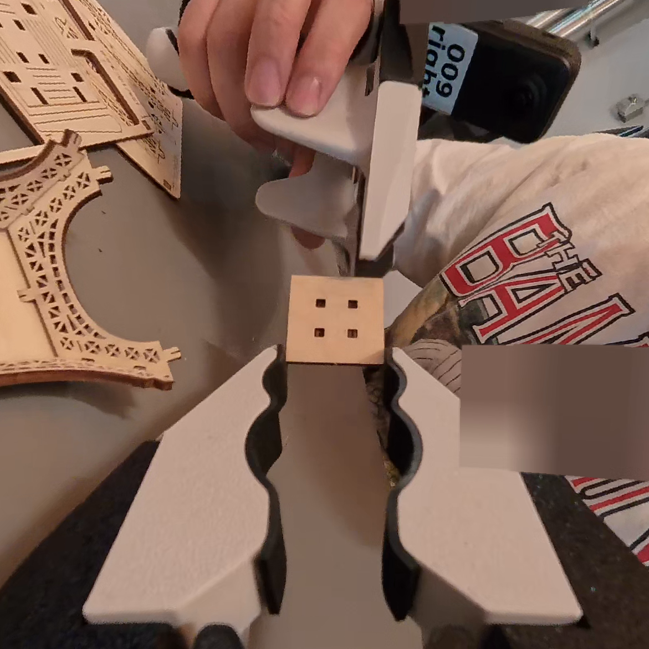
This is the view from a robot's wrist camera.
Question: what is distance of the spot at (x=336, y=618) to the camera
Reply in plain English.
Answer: Measured from the camera, the spot at (x=336, y=618) is 17.6 cm away.

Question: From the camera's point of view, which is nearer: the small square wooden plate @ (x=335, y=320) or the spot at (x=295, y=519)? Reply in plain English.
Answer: The nearer to the camera, of the small square wooden plate @ (x=335, y=320) and the spot at (x=295, y=519), is the small square wooden plate @ (x=335, y=320).

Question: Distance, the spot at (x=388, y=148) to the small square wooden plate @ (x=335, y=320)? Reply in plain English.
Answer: Between the spot at (x=388, y=148) and the small square wooden plate @ (x=335, y=320), the distance is 6.0 cm.

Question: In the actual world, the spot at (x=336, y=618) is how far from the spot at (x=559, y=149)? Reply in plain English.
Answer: Going straight from the spot at (x=336, y=618) to the spot at (x=559, y=149) covers 40.8 cm.

